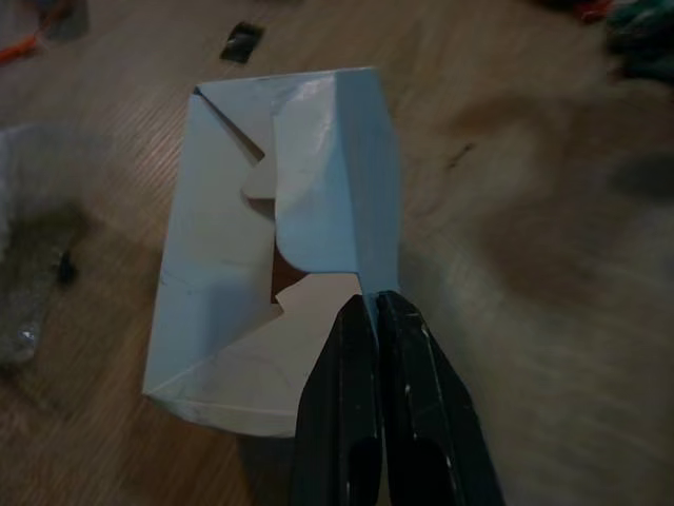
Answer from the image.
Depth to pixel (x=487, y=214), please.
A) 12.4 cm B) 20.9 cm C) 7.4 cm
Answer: B
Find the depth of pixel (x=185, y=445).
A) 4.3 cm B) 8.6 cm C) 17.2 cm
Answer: C
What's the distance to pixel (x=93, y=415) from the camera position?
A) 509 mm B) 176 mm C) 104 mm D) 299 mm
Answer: B
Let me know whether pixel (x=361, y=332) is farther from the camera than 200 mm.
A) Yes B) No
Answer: B
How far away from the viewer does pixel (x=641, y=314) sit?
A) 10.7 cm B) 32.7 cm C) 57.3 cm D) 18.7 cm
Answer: D
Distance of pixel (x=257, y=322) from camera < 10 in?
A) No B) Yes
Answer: B
